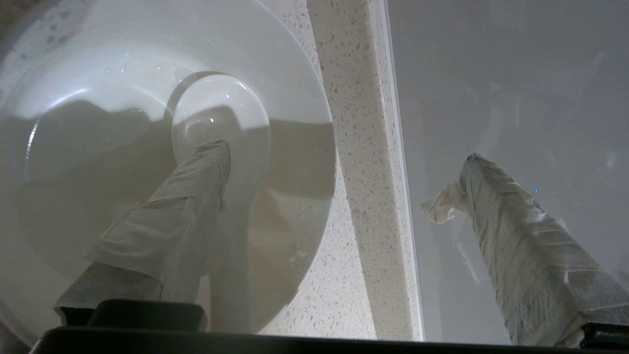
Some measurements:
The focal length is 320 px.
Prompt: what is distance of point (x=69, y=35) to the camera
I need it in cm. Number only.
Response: 10.6

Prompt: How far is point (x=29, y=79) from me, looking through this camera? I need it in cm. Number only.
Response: 10.1

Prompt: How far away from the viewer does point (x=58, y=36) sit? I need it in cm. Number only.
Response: 10.2

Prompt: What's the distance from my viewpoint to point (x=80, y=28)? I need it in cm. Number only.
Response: 10.8

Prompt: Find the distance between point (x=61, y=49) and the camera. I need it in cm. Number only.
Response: 10.5

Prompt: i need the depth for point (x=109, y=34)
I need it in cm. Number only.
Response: 11.5

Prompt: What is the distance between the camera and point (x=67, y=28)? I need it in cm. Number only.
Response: 10.4

